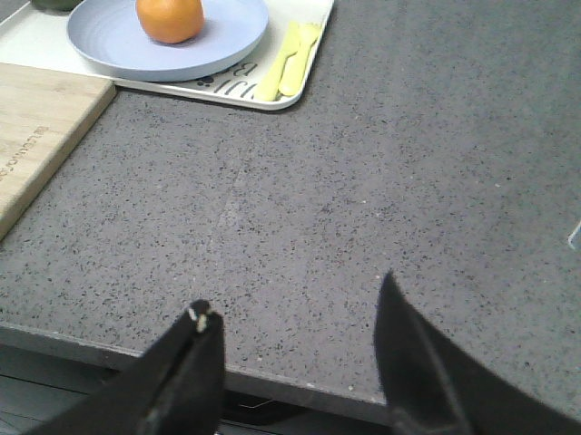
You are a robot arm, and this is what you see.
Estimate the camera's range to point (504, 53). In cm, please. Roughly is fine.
53
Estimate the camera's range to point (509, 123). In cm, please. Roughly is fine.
45
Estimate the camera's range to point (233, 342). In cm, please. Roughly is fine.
30
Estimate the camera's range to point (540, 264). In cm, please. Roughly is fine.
34
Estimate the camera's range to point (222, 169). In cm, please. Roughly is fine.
40
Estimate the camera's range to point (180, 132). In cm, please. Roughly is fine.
43
